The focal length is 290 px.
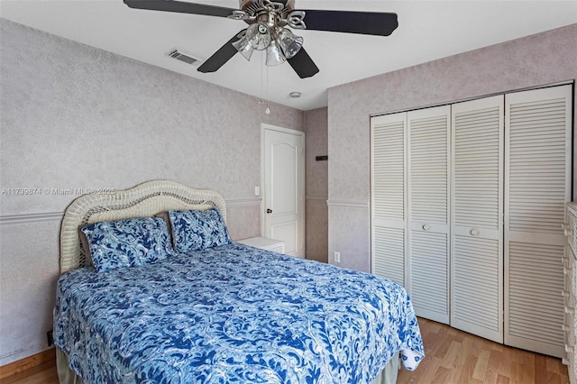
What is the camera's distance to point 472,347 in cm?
224

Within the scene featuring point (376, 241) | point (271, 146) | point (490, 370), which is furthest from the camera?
point (271, 146)

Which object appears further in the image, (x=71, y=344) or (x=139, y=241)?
(x=139, y=241)

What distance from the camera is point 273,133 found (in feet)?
12.7

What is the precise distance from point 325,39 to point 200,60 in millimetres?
1122

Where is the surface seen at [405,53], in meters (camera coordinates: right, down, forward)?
(0.98, -1.16, 2.40)

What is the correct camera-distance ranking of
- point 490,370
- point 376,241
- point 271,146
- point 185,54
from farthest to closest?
point 271,146 → point 376,241 → point 185,54 → point 490,370

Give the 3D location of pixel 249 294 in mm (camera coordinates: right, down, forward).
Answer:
(-213, 555, 1552)

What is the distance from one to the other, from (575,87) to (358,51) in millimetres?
1532

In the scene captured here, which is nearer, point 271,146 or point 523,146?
point 523,146

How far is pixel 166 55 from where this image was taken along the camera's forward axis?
7.98ft

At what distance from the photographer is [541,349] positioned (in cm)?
211

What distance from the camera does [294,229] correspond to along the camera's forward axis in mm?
4234

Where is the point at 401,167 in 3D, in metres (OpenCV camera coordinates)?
(1.11, -0.24, 2.80)

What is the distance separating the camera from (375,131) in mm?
2959

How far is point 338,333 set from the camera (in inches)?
48.8

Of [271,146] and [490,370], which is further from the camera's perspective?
[271,146]

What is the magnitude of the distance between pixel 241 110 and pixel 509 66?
8.50ft

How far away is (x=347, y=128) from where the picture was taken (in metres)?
3.15

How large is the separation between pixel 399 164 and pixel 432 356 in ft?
5.39

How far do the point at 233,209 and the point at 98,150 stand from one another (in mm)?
1470

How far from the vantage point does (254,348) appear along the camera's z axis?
1.06m

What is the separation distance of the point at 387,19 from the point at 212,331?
1.58 metres
